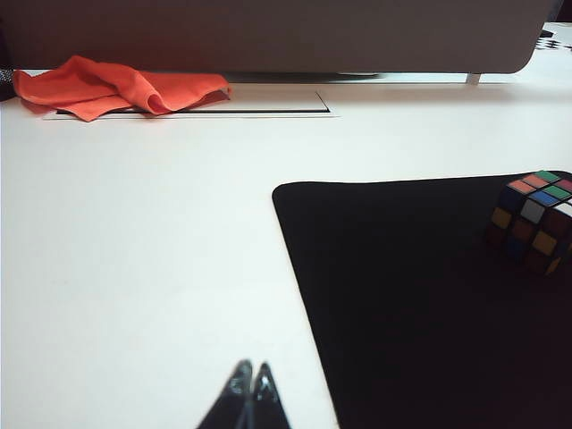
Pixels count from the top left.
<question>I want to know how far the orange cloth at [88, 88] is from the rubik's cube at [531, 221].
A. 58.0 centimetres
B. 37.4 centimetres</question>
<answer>A. 58.0 centimetres</answer>
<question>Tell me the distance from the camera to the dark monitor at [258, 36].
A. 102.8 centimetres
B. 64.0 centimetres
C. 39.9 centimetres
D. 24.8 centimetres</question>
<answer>B. 64.0 centimetres</answer>
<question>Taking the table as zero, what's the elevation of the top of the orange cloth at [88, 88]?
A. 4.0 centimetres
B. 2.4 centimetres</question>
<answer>A. 4.0 centimetres</answer>
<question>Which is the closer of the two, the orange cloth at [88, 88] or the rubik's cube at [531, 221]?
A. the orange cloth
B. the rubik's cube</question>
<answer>B. the rubik's cube</answer>
